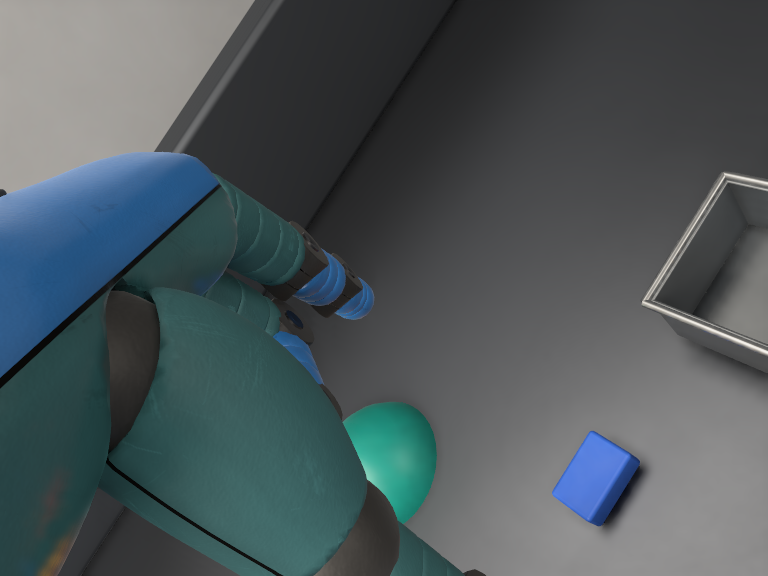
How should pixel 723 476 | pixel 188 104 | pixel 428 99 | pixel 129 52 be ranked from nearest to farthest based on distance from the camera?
pixel 723 476, pixel 188 104, pixel 428 99, pixel 129 52

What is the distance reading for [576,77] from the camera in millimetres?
659

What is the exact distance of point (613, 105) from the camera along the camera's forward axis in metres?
0.613

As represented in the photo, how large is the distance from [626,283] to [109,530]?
0.684 metres

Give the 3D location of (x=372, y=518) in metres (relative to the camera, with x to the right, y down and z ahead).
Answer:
(-0.002, 0.036, 0.102)

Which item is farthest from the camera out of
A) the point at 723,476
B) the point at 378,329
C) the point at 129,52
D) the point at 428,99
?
the point at 129,52

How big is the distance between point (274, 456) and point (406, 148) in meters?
0.724

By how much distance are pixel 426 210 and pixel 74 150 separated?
2.559 feet

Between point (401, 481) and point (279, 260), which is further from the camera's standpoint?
point (401, 481)

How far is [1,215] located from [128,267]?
1.6 centimetres

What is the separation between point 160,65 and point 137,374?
4.170 feet

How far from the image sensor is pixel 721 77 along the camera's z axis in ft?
1.814

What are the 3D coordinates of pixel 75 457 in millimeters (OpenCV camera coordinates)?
(-32, 18, 69)

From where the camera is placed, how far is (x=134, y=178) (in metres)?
0.105

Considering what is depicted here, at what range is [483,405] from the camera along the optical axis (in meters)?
0.559

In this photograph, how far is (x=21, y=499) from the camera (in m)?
0.062

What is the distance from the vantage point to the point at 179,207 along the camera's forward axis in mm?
109

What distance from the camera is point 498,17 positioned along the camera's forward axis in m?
0.783

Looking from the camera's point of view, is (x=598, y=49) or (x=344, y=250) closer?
(x=598, y=49)

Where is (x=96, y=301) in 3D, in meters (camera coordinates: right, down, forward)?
(-0.034, 0.002, 0.078)

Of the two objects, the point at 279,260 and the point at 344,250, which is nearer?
the point at 279,260

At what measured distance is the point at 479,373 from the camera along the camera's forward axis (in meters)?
0.576

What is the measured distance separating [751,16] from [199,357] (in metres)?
0.633
